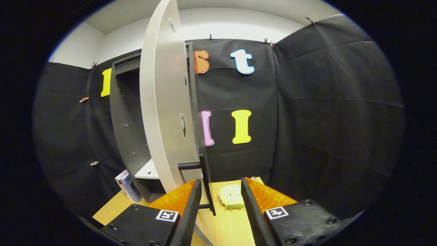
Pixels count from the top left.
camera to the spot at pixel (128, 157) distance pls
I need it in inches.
18.2
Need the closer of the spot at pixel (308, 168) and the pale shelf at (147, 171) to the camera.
pale shelf at (147, 171)
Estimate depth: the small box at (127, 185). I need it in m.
0.535
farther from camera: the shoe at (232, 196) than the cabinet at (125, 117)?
Yes.
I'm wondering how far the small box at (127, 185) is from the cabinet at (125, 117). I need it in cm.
47.8
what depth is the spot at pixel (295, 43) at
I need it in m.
0.642
